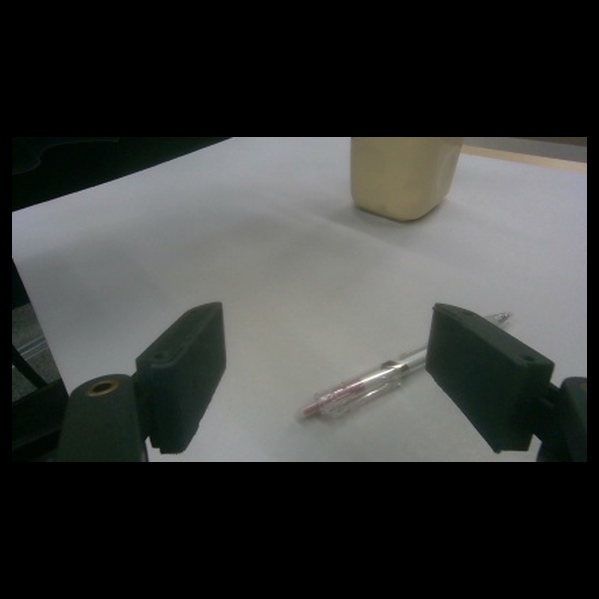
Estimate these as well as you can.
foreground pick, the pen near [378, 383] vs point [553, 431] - point [553, 431]
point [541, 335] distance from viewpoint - 7.2 inches
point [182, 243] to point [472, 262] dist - 10.6 inches
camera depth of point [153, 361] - 2.6 inches
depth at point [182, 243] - 11.9 inches
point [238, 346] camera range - 7.9 inches
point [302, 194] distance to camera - 14.0 inches
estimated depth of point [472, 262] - 9.4 inches
